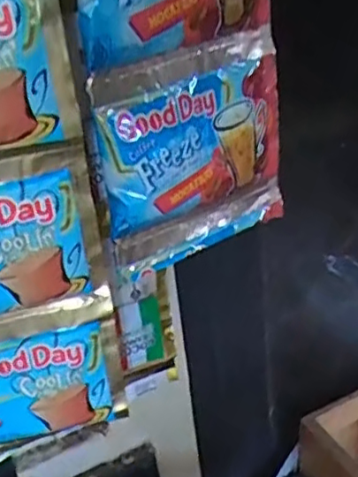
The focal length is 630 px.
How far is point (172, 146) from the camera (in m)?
0.325
